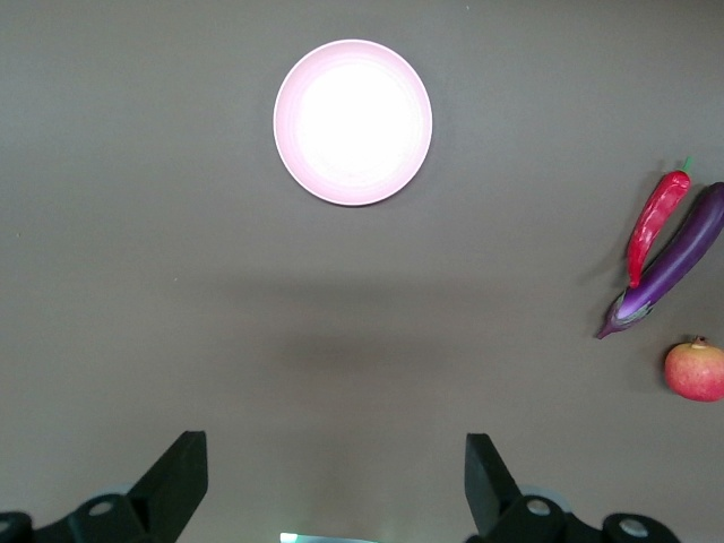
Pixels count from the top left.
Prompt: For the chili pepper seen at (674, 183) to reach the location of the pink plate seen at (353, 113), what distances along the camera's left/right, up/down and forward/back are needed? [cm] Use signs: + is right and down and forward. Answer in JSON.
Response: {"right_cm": -40.9, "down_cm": -8.7, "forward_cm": -0.1}

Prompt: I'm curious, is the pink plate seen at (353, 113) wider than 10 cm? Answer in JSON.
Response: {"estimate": true}

